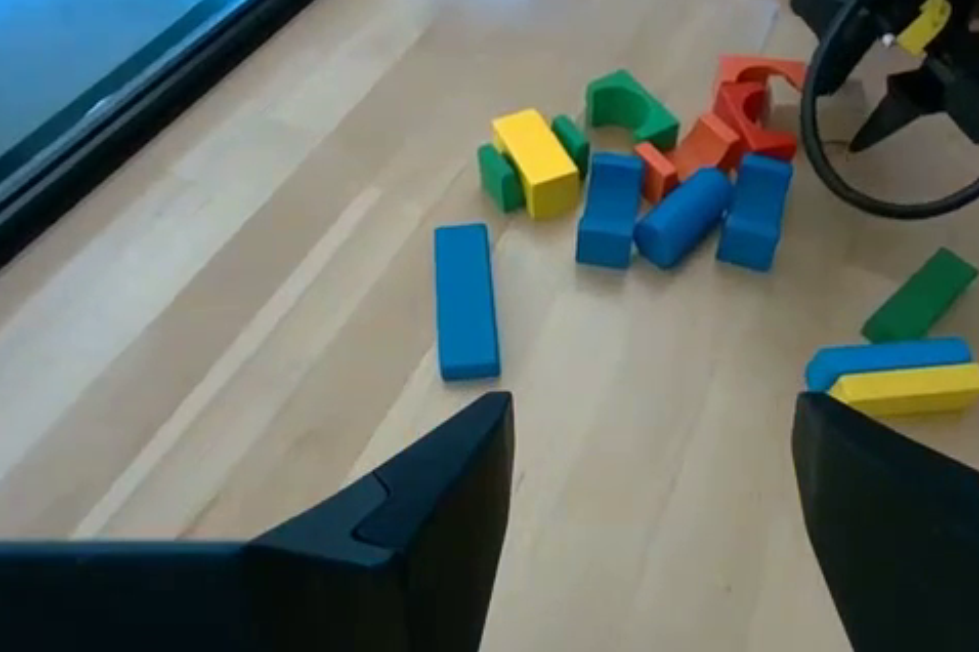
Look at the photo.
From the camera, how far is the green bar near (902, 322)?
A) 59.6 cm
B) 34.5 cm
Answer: B) 34.5 cm
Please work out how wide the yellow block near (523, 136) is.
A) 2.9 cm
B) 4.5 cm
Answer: A) 2.9 cm
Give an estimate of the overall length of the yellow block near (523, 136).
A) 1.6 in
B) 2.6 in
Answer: B) 2.6 in
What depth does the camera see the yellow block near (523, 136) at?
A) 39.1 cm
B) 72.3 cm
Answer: A) 39.1 cm
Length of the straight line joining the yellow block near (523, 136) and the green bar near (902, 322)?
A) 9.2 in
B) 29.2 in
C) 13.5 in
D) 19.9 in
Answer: A) 9.2 in
